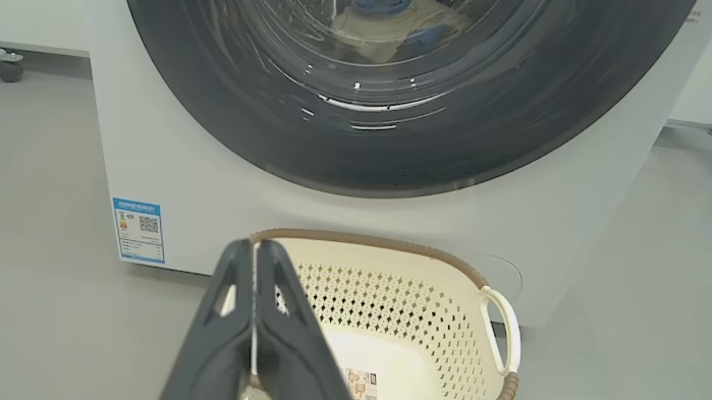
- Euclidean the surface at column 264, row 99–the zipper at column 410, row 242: Not in the image.
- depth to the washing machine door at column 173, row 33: 44.0 cm.
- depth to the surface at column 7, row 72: 110.5 cm.
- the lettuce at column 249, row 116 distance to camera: Lettuce not found.
